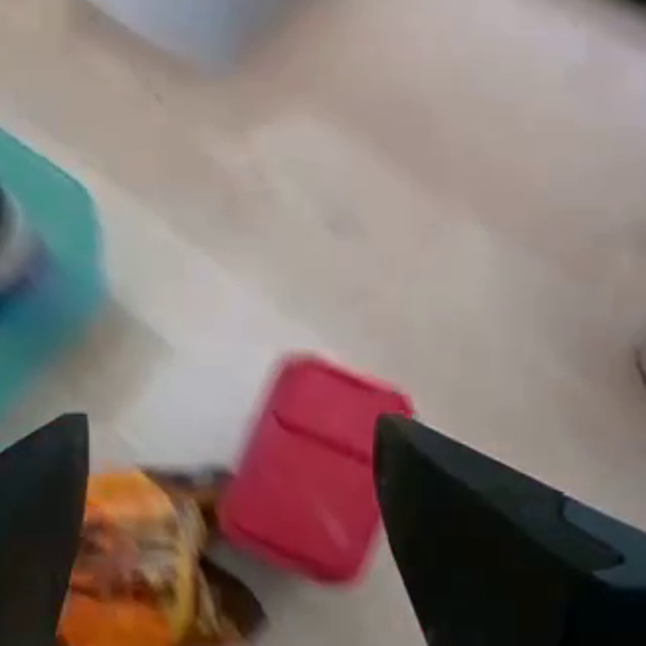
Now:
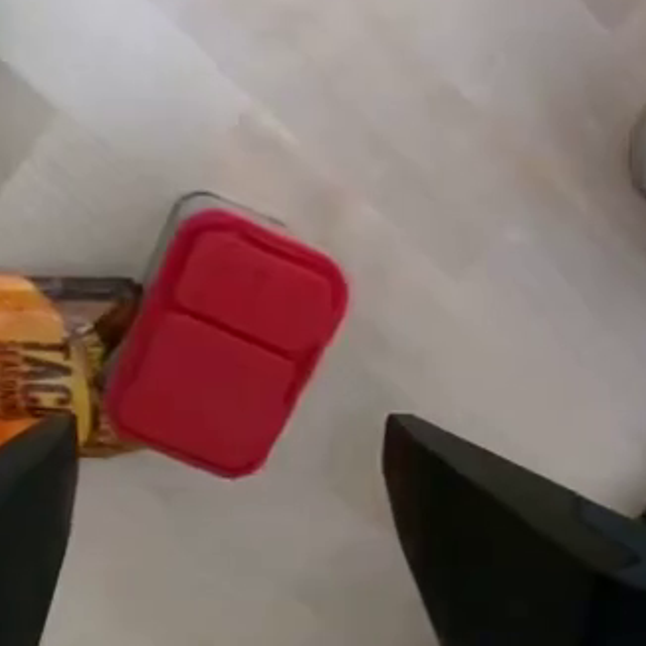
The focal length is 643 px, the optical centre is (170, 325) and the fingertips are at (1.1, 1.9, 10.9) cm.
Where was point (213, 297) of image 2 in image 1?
[307, 414]
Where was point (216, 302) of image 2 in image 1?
[309, 417]
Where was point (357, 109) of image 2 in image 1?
[407, 343]
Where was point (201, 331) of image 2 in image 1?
[299, 441]
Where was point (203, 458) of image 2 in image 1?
[307, 558]
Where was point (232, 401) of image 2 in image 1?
[330, 502]
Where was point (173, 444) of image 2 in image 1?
[280, 544]
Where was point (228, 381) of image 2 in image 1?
[325, 483]
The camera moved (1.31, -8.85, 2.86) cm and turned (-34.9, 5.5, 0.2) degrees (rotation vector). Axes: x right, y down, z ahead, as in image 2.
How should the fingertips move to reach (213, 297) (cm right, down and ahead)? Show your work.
In image 1: (307, 414)
Lens distortion: small
With the camera's turn undone = (307, 414) rotated by (34.9, -5.5, -0.2) degrees = (253, -2)
Shift in y = -2 - 297 = -299 px
Pixels from centre = -2 - 325 = -327 px
Depth = (focal length * move down - pixels from centre * move ahead) / shift = (643 * (-8.85) - (-327) * 2.86) / (-299) = (-5690.55 - (-935.22)) / (-299) = -4755.33 / (-299) = 15.9 cm
Right of the camera = (x - centre x) * depth / focal length = (213 - 170) * 15.9 / 643 = 1.1 cm
Down from the camera = (y - centre y) * depth / focal length = (297 - 325) * 15.9 / 643 = -0.7 cm
From the fingertips = (right, down, depth) - fingertips = (1.1, -0.7, 15.9) - (1.1, 1.9, 10.9) = (0.0, -2.6, 5.0) cm
Between the fingers? no
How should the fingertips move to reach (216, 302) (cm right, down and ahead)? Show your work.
In image 1: (309, 417)
Lens distortion: small
With the camera's turn undone = (309, 417) rotated by (34.9, -5.5, -0.2) degrees = (255, 2)
Shift in y = 2 - 302 = -300 px
Pixels from centre = 2 - 325 = -323 px
Depth = (focal length * move down - pixels from centre * move ahead) / shift = (643 * (-8.85) - (-323) * 2.86) / (-300) = (-5690.55 - (-923.78)) / (-300) = -4766.77 / (-300) = 15.9 cm
Right of the camera = (x - centre x) * depth / focal length = (216 - 170) * 15.9 / 643 = 1.1 cm
Down from the camera = (y - centre y) * depth / focal length = (302 - 325) * 15.9 / 643 = -0.6 cm
From the fingertips = (right, down, depth) - fingertips = (1.1, -0.6, 15.9) - (1.1, 1.9, 10.9) = (0.0, -2.5, 5.0) cm
Between the fingers? no
